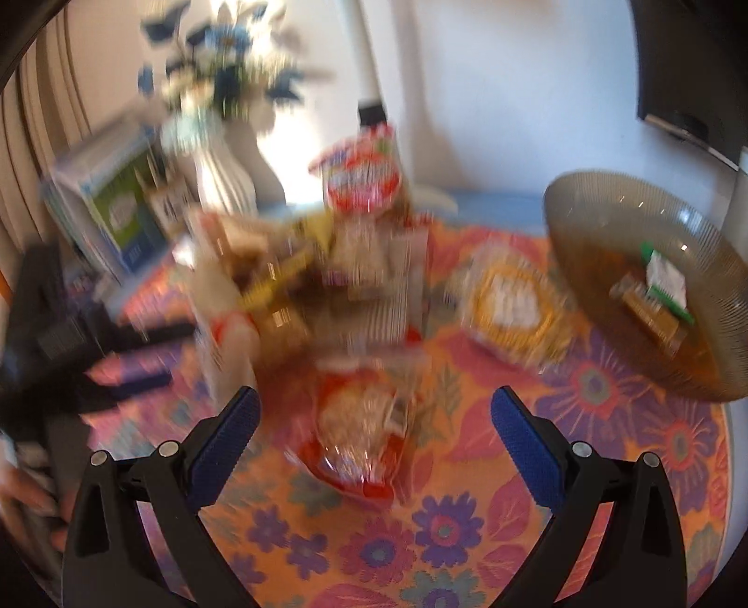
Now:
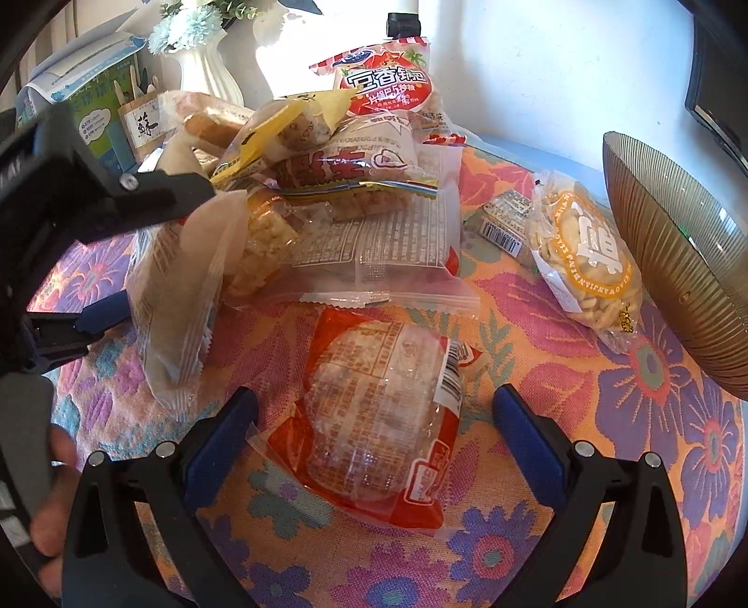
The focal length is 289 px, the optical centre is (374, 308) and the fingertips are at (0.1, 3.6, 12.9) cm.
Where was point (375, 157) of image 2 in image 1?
[354, 273]
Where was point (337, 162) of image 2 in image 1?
[331, 279]
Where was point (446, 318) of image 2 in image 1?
[412, 372]
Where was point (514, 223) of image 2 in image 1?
[463, 292]
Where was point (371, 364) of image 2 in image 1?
[352, 409]
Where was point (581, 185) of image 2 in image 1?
[515, 252]
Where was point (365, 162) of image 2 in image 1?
[348, 277]
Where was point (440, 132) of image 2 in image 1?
[410, 217]
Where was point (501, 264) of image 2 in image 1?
[456, 326]
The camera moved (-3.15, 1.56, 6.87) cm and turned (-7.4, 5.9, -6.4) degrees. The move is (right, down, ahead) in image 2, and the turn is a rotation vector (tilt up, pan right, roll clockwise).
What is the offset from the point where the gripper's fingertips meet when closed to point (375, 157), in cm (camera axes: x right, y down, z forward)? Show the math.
In image 1: (354, 273)
Lens distortion: too large to triangulate
Depth by eye ≈ 11.0 cm
Right of the camera ≈ 0.0 cm
Down from the camera ≈ -6.4 cm
From the fingertips = (right, down, depth) − fingertips = (0.0, -6.4, 11.0) − (0.1, 3.6, 12.9) = (-0.1, -10.0, -1.9) cm
Would the fingertips close on that exact spot? no
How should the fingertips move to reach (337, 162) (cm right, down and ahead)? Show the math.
In image 1: (331, 279)
Lens distortion: too large to triangulate
Depth by eye ≈ 11.4 cm
Right of the camera ≈ -1.6 cm
Down from the camera ≈ -6.4 cm
From the fingertips = (right, down, depth) − fingertips = (-1.6, -6.4, 11.4) − (0.1, 3.6, 12.9) = (-1.7, -10.0, -1.5) cm
Would the fingertips close on that exact spot? no
